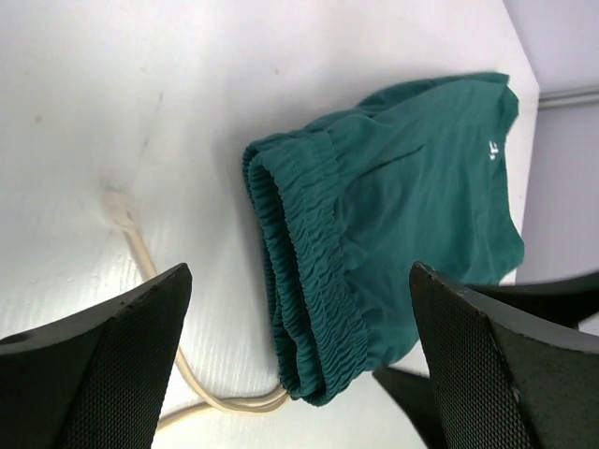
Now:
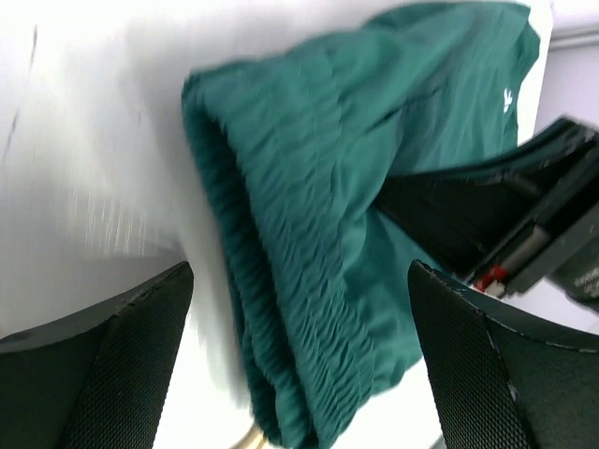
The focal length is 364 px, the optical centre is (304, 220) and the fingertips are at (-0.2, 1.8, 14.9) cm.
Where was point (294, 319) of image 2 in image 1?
[308, 292]
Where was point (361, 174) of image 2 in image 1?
[358, 205]
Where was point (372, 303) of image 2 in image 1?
[368, 296]
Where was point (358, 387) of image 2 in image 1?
[355, 355]
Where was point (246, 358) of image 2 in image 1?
[276, 330]
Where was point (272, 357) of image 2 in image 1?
[295, 324]
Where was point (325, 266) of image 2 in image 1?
[330, 262]
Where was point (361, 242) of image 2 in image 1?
[359, 251]
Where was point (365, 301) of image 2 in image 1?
[359, 293]
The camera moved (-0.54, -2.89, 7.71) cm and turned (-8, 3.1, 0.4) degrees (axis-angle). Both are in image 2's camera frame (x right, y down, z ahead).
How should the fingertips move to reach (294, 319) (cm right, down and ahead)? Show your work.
Match in image 1: (308, 292)
Lens distortion: small
Corrected for the turn = (308, 292) rotated by (8, -3.1, -0.4) degrees = (289, 240)
Shift in y = 240 - 319 = -79 px
Pixels from centre = 240 - 220 = 20 px
Depth = (focal length * move down - pixels from centre * move ahead) / shift = (364 * (-2.89) - 20 * 7.71) / (-79) = (-1051.96 - 154.2) / (-79) = -1206.16 / (-79) = 15.3 cm
Right of the camera = (x - centre x) * depth / focal length = (294 - 304) * 15.3 / 364 = -0.4 cm
Down from the camera = (y - centre y) * depth / focal length = (319 - 220) * 15.3 / 364 = 4.2 cm
From the fingertips = (right, down, depth) - fingertips = (-0.4, 4.2, 15.3) - (-0.2, 1.8, 14.9) = (-0.2, 2.4, 0.4) cm
Would the fingertips close on that exact spot? maybe
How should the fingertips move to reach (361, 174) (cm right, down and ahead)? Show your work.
Match in image 1: (358, 205)
Lens distortion: small
Corrected for the turn = (358, 205) rotated by (8, -3.1, -0.4) degrees = (338, 153)
Shift in x = 338 - 361 = -23 px
Pixels from centre = 338 - 304 = 34 px
Depth = (focal length * move right - pixels from centre * move ahead) / shift = (364 * (-0.54) - 34 * 7.71) / (-23) = (-196.56 - 262.14) / (-23) = -458.7 / (-23) = 19.9 cm
Right of the camera = (x - centre x) * depth / focal length = (361 - 304) * 19.9 / 364 = 3.1 cm
Down from the camera = (y - centre y) * depth / focal length = (174 - 220) * 19.9 / 364 = -2.5 cm
From the fingertips = (right, down, depth) - fingertips = (3.1, -2.5, 19.9) - (-0.2, 1.8, 14.9) = (3.3, -4.3, 5.0) cm
Would the fingertips close on that exact spot? no
